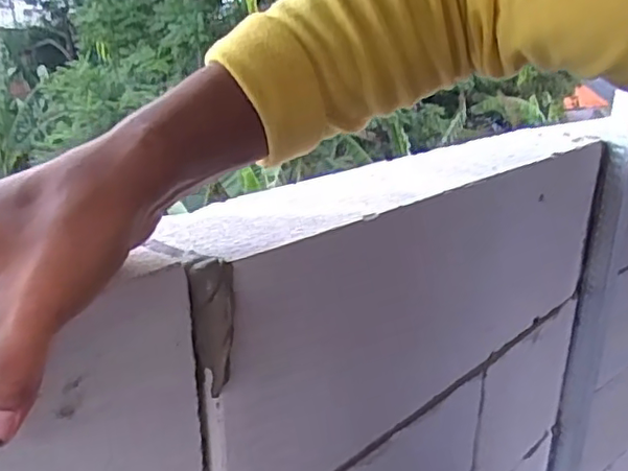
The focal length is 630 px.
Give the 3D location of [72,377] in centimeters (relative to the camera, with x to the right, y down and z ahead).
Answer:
(-11.8, 6.9, 30.6)

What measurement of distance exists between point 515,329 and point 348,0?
1.532 feet

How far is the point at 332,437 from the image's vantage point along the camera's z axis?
1.554 ft

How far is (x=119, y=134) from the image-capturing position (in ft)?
0.959

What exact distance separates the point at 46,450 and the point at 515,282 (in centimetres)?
50.6

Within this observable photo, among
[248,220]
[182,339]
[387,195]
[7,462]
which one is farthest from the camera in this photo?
[387,195]

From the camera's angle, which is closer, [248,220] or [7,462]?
[7,462]

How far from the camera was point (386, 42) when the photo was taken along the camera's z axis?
34.7cm

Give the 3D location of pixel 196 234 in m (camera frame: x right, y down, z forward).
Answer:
(-0.073, 0.000, 0.396)

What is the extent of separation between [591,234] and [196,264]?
0.615 m

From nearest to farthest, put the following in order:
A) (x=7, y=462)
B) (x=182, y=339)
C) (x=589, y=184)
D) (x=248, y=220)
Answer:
(x=7, y=462) → (x=182, y=339) → (x=248, y=220) → (x=589, y=184)

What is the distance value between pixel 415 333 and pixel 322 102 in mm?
263

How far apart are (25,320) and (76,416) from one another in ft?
0.234

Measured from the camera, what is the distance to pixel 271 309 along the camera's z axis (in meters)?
0.385

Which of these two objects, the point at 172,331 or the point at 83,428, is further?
the point at 172,331

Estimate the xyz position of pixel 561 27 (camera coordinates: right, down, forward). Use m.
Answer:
(0.118, -0.099, 0.307)

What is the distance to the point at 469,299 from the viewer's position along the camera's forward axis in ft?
1.955

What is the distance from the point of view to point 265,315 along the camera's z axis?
382 millimetres

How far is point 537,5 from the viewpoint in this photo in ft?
1.025

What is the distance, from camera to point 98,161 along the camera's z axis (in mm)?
285

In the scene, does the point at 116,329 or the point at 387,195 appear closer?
the point at 116,329

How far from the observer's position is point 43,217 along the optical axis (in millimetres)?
276

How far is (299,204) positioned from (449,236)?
148 mm
